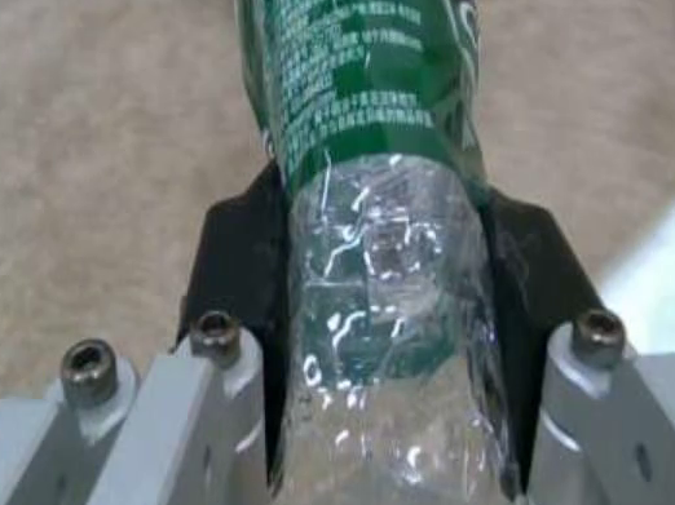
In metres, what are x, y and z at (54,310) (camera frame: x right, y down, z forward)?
(-0.153, 0.023, 0.334)

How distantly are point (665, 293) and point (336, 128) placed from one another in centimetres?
23.5

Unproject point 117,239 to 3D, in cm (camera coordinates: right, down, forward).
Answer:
(-12.6, -0.6, 35.3)

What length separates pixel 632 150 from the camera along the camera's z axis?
35.8cm

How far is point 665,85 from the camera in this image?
37.8 centimetres

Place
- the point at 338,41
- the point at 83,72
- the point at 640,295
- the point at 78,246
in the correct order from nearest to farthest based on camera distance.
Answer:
the point at 338,41
the point at 640,295
the point at 78,246
the point at 83,72

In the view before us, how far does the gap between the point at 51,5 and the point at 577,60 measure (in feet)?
1.212

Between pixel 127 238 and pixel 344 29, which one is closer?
pixel 344 29

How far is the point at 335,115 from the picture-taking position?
0.339 ft

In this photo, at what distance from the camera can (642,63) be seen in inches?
15.27

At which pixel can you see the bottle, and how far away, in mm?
[365,62], 105 mm

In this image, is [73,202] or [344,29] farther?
[73,202]

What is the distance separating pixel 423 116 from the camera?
0.104 metres

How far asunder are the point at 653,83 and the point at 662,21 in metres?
0.047

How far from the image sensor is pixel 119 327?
32.8 centimetres

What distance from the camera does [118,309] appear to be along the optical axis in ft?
1.091

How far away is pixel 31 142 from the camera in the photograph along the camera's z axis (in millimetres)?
389

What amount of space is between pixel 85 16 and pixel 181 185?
6.01 inches
